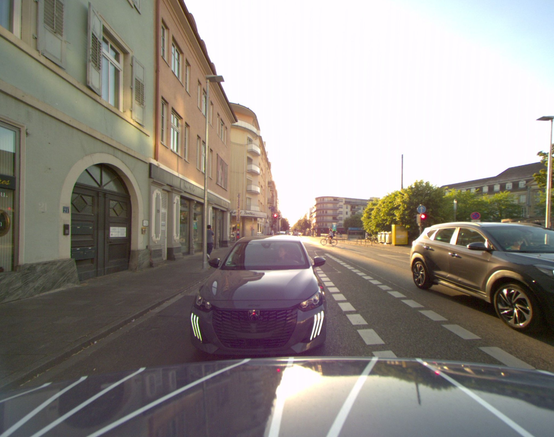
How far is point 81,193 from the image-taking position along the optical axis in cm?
682

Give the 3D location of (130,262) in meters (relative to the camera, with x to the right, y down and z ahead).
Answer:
(-4.87, 1.50, 8.57)

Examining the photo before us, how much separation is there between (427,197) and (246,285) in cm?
2648

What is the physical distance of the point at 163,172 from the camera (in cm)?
1034

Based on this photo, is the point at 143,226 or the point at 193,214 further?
the point at 193,214

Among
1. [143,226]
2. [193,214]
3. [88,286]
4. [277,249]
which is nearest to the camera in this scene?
[277,249]

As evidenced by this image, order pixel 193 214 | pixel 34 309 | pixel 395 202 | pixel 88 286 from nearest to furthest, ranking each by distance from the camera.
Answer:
pixel 34 309 → pixel 88 286 → pixel 193 214 → pixel 395 202

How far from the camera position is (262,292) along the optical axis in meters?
3.02

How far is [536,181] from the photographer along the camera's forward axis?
1535 centimetres

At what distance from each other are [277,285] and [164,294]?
418 centimetres

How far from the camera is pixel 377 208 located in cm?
3704

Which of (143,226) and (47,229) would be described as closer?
(47,229)

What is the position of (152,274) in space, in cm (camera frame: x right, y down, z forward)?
(-423, 196, 871)

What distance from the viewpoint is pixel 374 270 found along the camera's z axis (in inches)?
377

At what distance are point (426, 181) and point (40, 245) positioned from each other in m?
29.8

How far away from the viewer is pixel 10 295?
15.7ft

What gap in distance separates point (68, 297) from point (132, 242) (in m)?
3.10

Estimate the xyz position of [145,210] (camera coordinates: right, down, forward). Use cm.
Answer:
(-466, -26, 923)

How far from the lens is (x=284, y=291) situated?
306 cm

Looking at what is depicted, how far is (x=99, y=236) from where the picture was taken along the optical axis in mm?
7373

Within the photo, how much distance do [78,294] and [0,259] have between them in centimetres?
162

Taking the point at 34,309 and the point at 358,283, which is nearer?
the point at 34,309

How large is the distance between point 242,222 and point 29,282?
3329cm
